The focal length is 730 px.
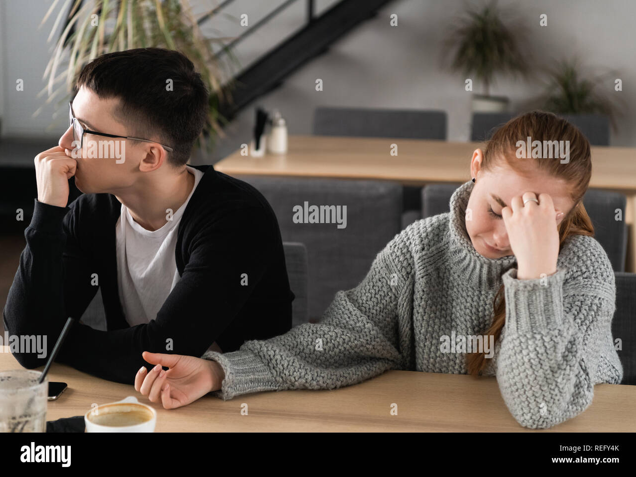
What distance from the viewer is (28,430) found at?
95cm

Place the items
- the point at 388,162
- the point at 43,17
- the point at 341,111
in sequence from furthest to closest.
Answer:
the point at 43,17
the point at 341,111
the point at 388,162

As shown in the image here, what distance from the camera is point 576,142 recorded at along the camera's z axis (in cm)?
123

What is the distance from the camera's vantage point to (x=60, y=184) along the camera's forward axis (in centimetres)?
133

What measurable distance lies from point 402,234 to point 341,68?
14.4 ft

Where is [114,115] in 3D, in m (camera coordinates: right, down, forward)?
(-0.38, -0.23, 1.35)

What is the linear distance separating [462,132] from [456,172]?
2764mm

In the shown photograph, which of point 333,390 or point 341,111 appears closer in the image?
point 333,390

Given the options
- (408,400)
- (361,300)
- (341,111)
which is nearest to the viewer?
(408,400)

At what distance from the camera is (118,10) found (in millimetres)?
3610

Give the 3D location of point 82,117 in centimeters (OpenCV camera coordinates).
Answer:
(-43, -22, 134)

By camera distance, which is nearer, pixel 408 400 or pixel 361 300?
pixel 408 400

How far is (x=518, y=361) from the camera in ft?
3.68

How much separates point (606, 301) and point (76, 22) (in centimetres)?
396

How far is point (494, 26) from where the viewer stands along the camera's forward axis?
519cm

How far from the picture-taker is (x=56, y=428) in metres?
1.02

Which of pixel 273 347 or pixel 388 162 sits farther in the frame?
pixel 388 162

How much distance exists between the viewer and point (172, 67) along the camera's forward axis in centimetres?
139

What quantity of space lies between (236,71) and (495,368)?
4.65 metres

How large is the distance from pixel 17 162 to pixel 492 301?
374 centimetres

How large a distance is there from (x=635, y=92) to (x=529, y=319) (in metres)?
4.83

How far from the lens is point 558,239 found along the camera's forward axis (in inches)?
46.9

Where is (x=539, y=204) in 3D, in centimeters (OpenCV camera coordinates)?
(36, -6, 119)
